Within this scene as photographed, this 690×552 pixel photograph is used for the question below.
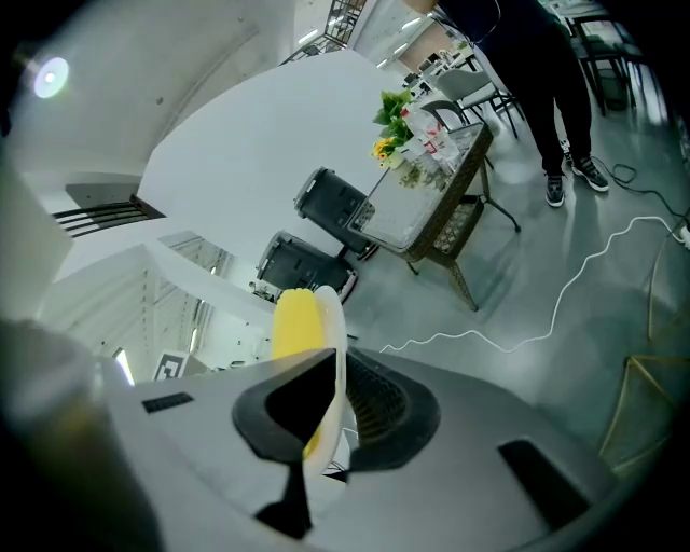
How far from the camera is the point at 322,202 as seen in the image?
1584mm

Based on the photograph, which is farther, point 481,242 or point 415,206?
point 481,242

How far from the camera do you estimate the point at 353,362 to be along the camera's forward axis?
91 millimetres

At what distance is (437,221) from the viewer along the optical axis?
0.428 meters

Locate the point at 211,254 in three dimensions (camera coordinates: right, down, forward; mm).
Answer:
(-3475, -473, 3561)

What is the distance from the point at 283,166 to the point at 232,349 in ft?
18.302

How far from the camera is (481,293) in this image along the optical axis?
73.5 centimetres

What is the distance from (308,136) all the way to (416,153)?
1920 millimetres

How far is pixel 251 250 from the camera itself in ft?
7.125

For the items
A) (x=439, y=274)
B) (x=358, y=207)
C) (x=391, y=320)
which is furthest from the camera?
(x=358, y=207)

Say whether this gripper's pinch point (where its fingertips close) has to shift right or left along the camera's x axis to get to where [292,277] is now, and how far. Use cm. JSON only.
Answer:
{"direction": "left", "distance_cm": 56.0}

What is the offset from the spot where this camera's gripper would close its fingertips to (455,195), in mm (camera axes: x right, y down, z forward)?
(344, -289, 308)

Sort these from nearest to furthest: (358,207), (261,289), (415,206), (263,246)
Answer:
(415,206), (358,207), (263,246), (261,289)

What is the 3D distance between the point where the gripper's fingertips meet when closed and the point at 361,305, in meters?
1.544

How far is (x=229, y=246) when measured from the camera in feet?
6.828

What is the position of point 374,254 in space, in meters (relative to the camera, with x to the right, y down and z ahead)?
(0.345, -0.210, 1.865)

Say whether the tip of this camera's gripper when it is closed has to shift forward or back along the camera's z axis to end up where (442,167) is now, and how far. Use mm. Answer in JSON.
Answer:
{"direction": "forward", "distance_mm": 383}

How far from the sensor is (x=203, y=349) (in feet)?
13.757

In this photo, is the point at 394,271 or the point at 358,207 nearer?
the point at 394,271

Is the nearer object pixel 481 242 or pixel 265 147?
pixel 481 242

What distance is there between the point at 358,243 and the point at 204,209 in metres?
2.212

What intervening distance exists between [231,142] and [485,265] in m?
3.011

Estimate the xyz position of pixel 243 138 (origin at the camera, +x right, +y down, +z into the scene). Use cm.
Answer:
(-136.5, -180.6, 160.2)

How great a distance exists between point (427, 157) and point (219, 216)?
2.508 m

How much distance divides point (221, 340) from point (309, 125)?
19.927ft

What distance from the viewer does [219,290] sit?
4.859 ft

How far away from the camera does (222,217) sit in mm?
1909
